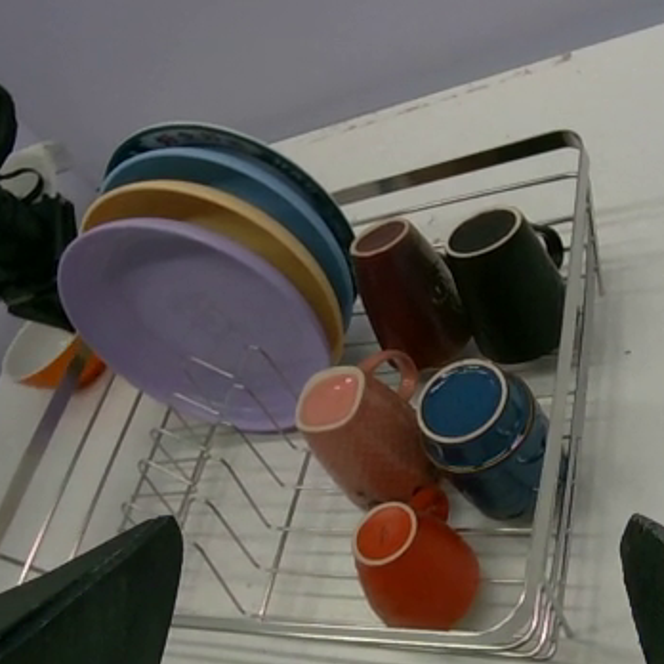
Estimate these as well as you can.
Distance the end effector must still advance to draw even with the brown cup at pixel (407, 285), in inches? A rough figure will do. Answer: 11 in
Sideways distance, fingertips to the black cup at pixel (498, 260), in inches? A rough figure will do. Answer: right 2 in
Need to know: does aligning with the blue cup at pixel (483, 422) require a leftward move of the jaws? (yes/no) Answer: no
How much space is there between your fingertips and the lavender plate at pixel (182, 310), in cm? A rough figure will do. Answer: 41 cm
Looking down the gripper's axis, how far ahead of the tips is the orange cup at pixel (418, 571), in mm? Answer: 102 mm
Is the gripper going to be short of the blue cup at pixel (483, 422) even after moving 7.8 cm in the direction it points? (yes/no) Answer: yes
